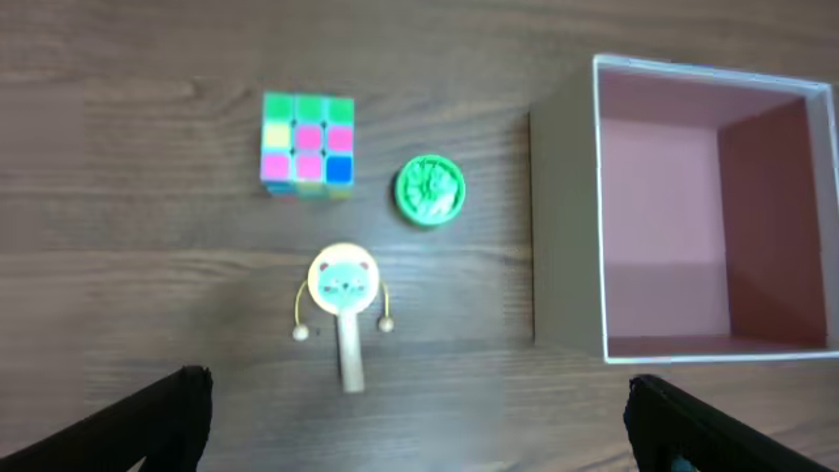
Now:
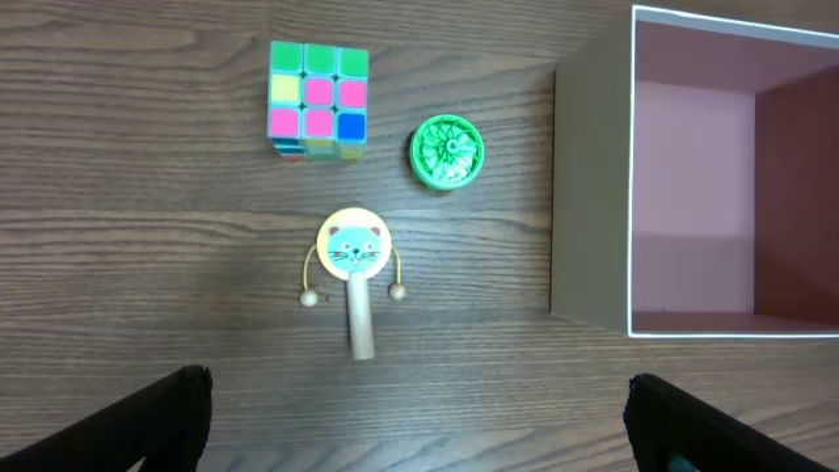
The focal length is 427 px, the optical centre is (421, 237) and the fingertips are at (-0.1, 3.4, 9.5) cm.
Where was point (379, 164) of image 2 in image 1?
[366, 202]
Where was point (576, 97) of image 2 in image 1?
[548, 137]
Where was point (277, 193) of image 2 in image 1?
[269, 232]
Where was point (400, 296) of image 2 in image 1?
[388, 329]
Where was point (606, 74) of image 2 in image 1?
[573, 116]
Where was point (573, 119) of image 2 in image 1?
[547, 158]
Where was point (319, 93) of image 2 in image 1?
[308, 140]
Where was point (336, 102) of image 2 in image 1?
[324, 147]
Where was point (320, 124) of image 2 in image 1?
[310, 167]
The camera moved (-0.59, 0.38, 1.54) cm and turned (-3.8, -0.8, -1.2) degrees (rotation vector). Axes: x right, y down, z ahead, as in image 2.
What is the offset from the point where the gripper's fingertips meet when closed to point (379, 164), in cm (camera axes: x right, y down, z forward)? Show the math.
In image 1: (366, 202)
Lens distortion: small
Corrected for the turn = (366, 202) rotated by (3.8, 0.8, 1.2) degrees = (373, 172)
Shift in y = 172 - 164 = 8 px, too small to triangulate
Estimated depth ≈ 30.9 cm
Right of the camera = (x - centre x) · depth / focal length = (379 - 421) · 30.9 / 427 = -3.0 cm
Down from the camera = (y - centre y) · depth / focal length = (164 - 237) · 30.9 / 427 = -5.3 cm
Offset = (right, down, depth) - fingertips = (-3.0, -5.3, 30.9) - (-0.1, 3.4, 9.5) = (-2.9, -8.7, 21.4) cm
Between the fingers? no
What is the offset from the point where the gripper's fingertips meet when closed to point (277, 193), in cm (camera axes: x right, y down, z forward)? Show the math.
In image 1: (269, 232)
Lens distortion: small
Corrected for the turn = (269, 232) rotated by (3.8, 0.8, 1.2) degrees = (276, 201)
Shift in y = 201 - 193 = 8 px, too small to triangulate
Estimated depth ≈ 29.5 cm
Right of the camera = (x - centre x) · depth / focal length = (277 - 421) · 29.5 / 427 = -9.9 cm
Down from the camera = (y - centre y) · depth / focal length = (193 - 237) · 29.5 / 427 = -3.0 cm
Offset = (right, down, depth) - fingertips = (-9.9, -3.0, 29.5) - (-0.1, 3.4, 9.5) = (-9.8, -6.4, 20.0) cm
Between the fingers? no
